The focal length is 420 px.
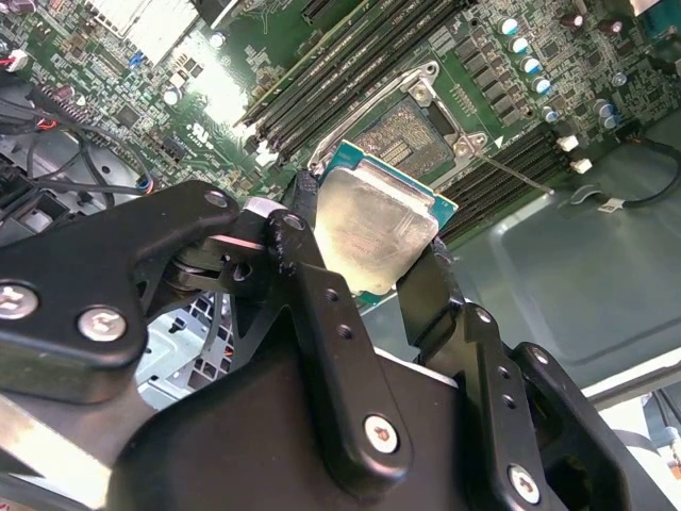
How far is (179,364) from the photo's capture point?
0.28m

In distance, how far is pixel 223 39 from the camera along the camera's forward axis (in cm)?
23.8

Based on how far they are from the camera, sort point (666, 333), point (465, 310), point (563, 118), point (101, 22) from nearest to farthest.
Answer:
1. point (465, 310)
2. point (666, 333)
3. point (101, 22)
4. point (563, 118)

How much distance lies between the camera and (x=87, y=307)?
0.06 meters

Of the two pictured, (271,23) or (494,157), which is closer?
(271,23)

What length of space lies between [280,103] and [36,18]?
142 mm

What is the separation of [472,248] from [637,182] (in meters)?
0.11

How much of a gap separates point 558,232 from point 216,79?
0.23 metres

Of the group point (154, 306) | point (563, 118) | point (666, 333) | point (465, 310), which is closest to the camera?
point (154, 306)

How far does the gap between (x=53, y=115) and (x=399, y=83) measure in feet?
0.70

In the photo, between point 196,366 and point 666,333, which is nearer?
point 666,333

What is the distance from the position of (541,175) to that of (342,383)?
26.4 centimetres

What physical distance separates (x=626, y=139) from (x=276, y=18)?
229 millimetres

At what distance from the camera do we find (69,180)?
28.3cm

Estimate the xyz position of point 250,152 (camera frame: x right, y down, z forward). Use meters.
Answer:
(-0.057, -0.065, 0.272)

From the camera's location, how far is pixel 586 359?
197 millimetres

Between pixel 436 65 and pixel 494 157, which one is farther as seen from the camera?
pixel 494 157

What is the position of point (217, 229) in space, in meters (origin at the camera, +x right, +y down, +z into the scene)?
(-0.028, -0.006, 0.099)

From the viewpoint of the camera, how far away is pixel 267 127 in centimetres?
26.4

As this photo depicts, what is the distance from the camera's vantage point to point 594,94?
25.2cm

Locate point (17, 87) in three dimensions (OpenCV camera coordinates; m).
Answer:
(-0.203, -0.105, 0.264)

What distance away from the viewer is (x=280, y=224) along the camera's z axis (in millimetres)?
109

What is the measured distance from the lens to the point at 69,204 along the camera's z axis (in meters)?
0.31
